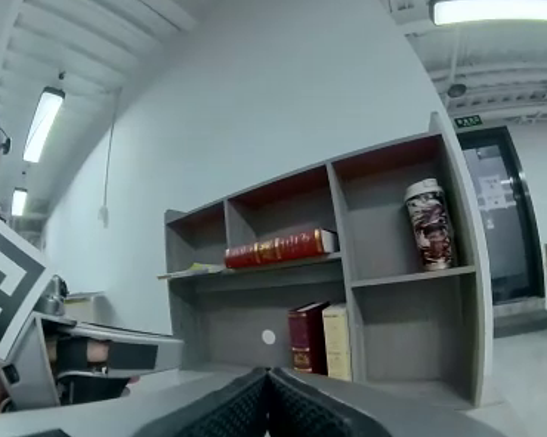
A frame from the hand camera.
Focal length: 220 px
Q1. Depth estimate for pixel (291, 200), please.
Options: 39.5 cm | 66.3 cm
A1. 66.3 cm

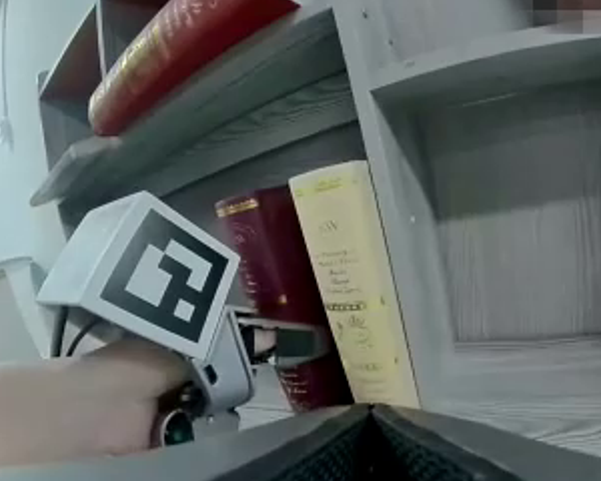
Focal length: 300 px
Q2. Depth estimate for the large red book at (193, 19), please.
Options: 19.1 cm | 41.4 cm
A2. 19.1 cm

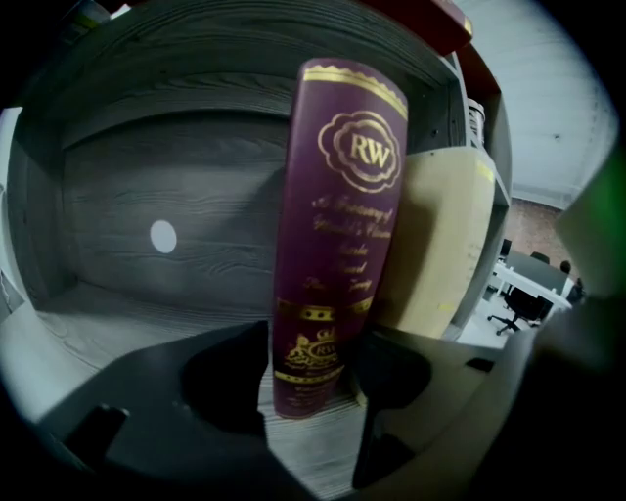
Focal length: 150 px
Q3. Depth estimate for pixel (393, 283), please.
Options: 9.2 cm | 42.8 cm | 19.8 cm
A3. 9.2 cm

